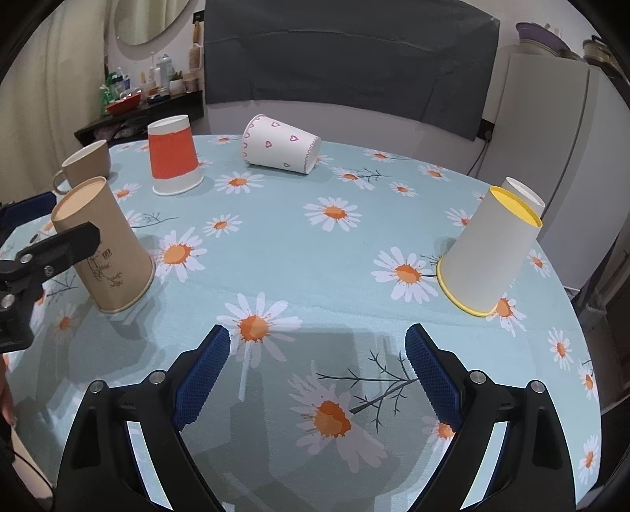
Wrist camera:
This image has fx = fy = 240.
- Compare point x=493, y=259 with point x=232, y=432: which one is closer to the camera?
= point x=232, y=432
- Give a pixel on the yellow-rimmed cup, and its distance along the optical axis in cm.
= x=488, y=252, 15cm
